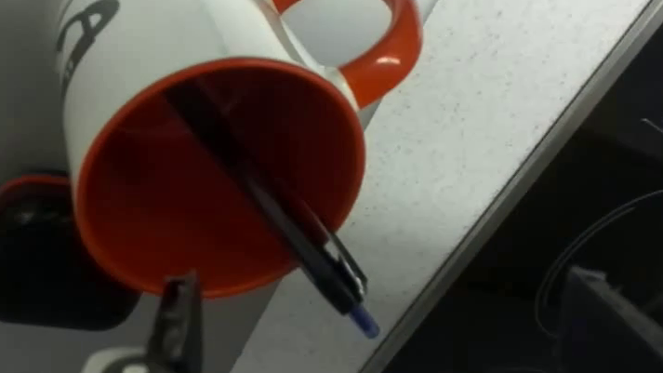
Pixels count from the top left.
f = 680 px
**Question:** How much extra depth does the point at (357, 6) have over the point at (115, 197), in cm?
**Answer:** 7.5

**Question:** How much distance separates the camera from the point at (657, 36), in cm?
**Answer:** 38.0

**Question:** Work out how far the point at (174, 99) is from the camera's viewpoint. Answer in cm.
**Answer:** 21.5

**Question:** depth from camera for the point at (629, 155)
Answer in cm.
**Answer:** 43.2

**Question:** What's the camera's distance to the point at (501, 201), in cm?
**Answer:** 41.4

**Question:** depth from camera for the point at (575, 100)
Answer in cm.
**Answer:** 39.1

